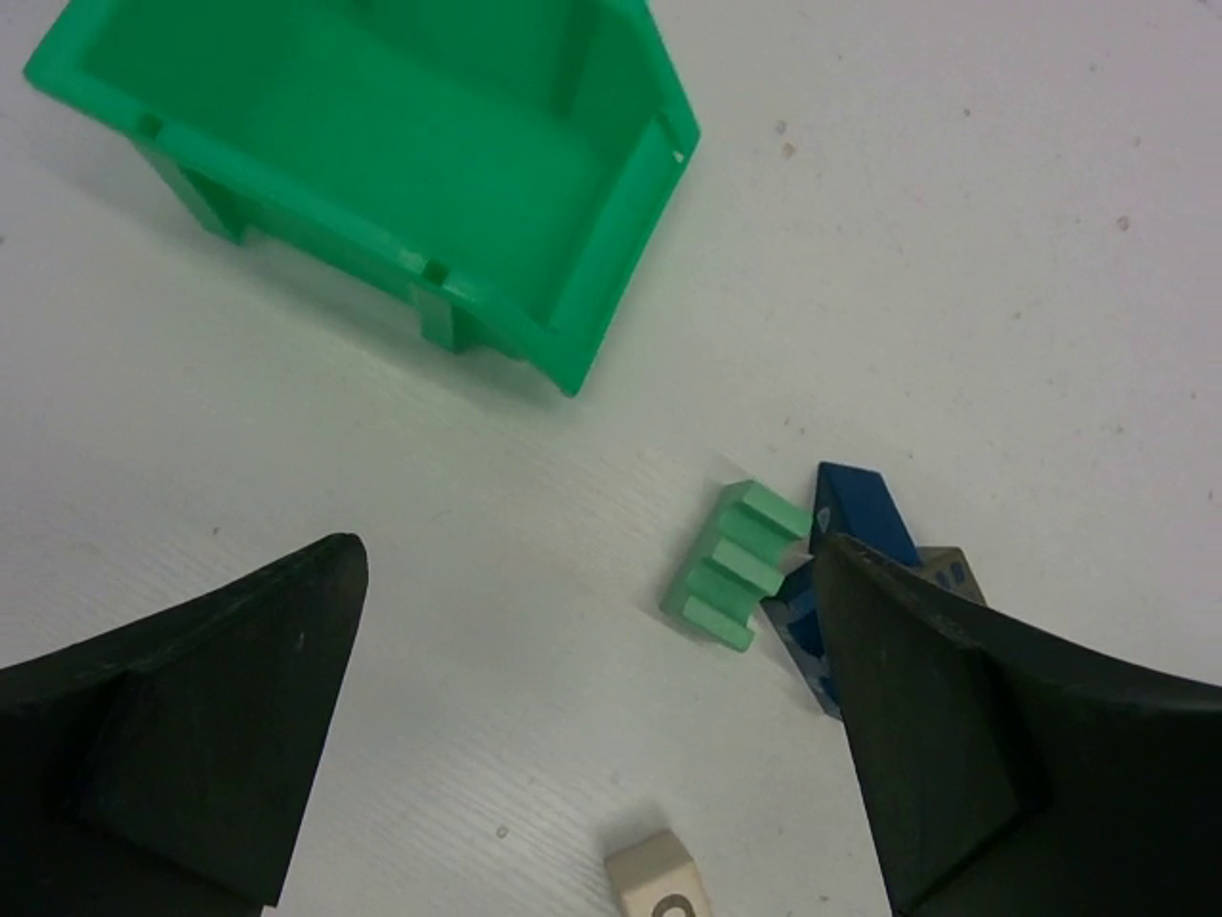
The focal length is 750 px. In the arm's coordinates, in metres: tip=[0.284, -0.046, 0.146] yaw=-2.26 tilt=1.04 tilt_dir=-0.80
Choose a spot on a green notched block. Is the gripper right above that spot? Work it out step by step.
Green notched block: at (732, 568)
Spot straight below the gripper: (523, 596)
Error right in the image ≈ 0.076 m
Error up in the image ≈ 0.010 m
Image right, in the arm's axes = (cos(yaw), sin(yaw)) = (cos(-2.26), sin(-2.26)) = (-0.636, -0.772)
Image up, in the arm's axes = (-sin(yaw), cos(yaw)) = (0.772, -0.636)
Move = error right × image right + error up × image up = 0.076 × (-0.636, -0.772) + 0.010 × (0.772, -0.636) = (-0.041, -0.065) m
New position = tip + move = (0.284, -0.046) + (-0.041, -0.065) = (0.243, -0.111) m
Distance to move = √((-0.041)² + (-0.065)²) = 0.077 m
Lined up (within 0.02 m)? 0.077 ≥ 0.02, so no
